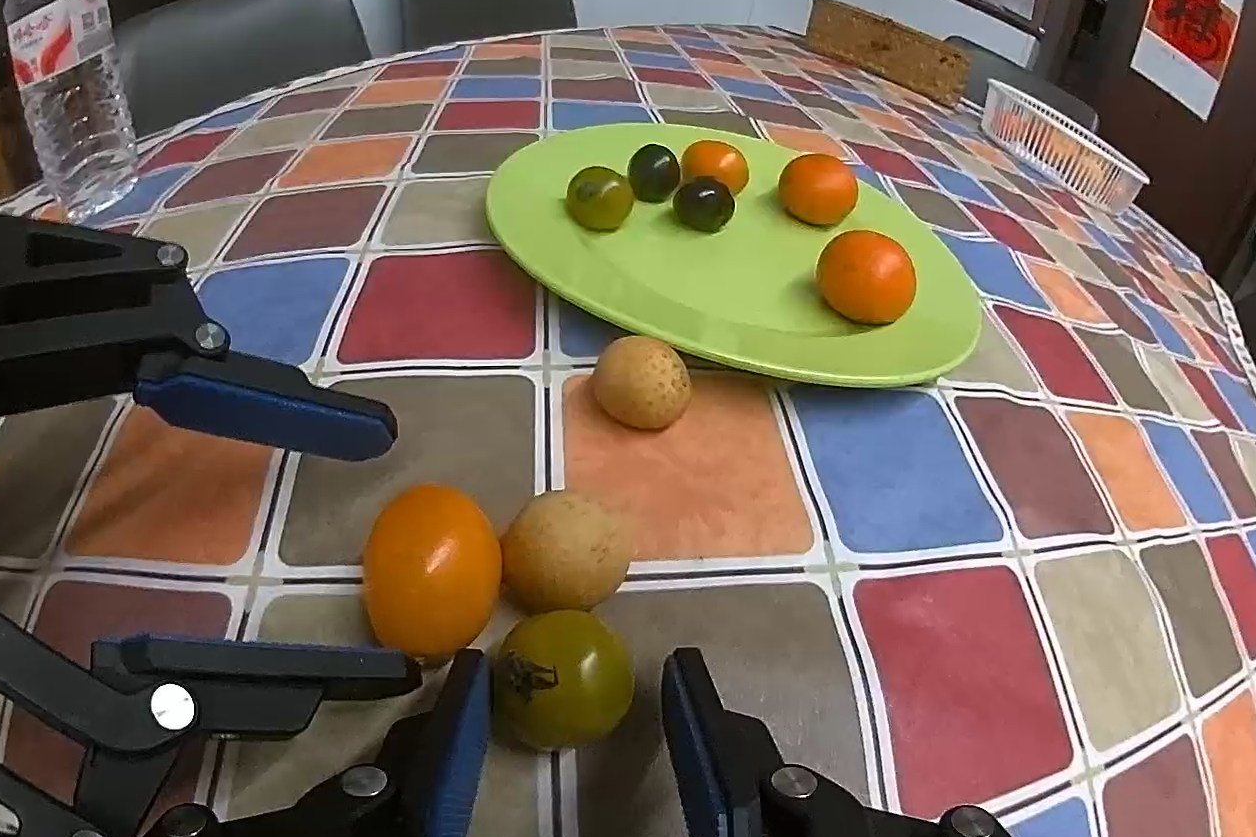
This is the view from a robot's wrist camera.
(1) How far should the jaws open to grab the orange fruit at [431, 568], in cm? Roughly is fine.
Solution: 3 cm
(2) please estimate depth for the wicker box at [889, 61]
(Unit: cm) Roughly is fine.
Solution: 65 cm
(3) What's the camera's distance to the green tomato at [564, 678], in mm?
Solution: 110 mm
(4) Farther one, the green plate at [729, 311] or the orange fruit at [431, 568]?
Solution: The green plate
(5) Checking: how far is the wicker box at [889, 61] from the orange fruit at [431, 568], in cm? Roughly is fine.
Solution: 97 cm
